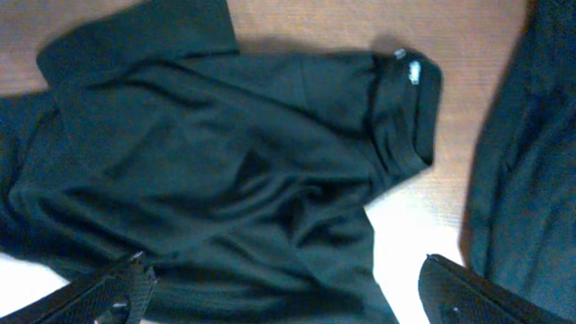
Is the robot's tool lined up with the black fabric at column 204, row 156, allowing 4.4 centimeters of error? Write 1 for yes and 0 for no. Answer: 0
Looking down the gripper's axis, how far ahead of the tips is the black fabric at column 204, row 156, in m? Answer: 0.219 meters more.
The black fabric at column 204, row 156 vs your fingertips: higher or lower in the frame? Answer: The black fabric at column 204, row 156 is higher in the frame.
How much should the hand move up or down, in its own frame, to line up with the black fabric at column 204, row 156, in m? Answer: Shift 0.056 meters down.
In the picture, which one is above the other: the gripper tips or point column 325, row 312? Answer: In the picture, the gripper tips are above point column 325, row 312.
